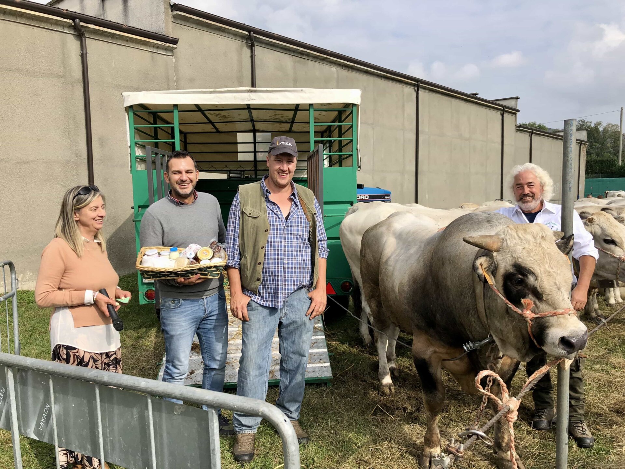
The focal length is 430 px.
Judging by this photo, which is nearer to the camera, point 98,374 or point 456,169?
point 98,374

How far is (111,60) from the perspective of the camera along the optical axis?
9391mm

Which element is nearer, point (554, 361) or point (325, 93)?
point (554, 361)

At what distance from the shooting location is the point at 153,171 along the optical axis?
18.6 feet

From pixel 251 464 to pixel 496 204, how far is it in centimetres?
538

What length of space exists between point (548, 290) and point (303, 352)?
1.59 meters

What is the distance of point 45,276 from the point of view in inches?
92.4

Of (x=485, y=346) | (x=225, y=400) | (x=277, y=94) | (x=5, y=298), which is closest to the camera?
(x=225, y=400)

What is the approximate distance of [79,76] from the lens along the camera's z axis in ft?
29.6

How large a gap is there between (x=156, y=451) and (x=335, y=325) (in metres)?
4.82

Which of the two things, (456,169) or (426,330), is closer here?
(426,330)

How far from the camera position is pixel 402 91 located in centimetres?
1566

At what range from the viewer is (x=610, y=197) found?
12.2m

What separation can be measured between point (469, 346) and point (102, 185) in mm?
9094

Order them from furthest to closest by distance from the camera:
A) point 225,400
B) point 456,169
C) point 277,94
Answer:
point 456,169 → point 277,94 → point 225,400

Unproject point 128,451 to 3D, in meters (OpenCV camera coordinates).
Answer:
(-0.63, 0.74, 1.47)

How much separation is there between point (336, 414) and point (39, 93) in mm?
8706

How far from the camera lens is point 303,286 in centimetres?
283

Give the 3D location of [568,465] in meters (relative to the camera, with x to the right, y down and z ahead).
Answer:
(1.67, 1.51, 2.82)

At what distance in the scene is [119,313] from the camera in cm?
645

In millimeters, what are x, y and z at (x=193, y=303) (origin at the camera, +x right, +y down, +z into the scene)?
(-749, 430, 2705)

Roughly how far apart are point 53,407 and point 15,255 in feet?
27.8

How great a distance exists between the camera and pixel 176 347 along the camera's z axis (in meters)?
2.68
